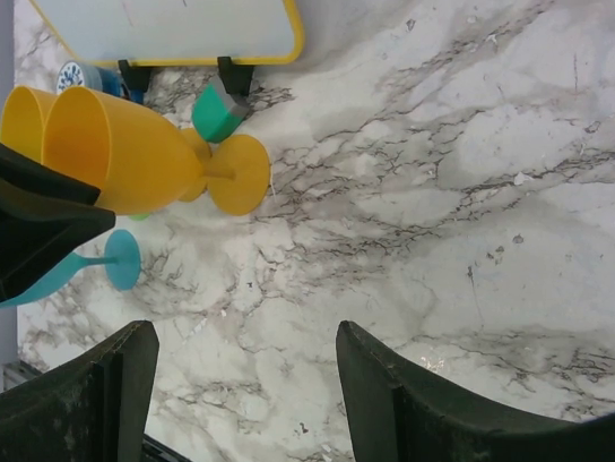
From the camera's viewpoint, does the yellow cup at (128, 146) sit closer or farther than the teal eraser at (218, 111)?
Closer.
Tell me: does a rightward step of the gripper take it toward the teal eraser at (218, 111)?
No.
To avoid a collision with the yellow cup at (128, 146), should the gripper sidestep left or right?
Right.
